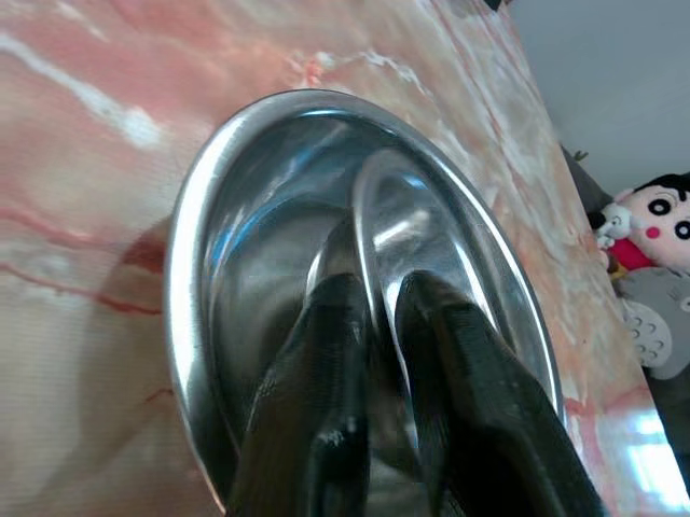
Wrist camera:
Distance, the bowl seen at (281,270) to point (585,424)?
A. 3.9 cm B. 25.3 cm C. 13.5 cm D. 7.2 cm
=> B
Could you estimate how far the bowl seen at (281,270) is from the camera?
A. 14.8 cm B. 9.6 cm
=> A
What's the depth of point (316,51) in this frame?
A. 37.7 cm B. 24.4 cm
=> B
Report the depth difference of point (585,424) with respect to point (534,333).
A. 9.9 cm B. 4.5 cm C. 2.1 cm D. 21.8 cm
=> A
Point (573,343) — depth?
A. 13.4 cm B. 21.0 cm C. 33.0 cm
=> C
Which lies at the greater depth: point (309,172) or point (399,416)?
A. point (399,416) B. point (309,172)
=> B
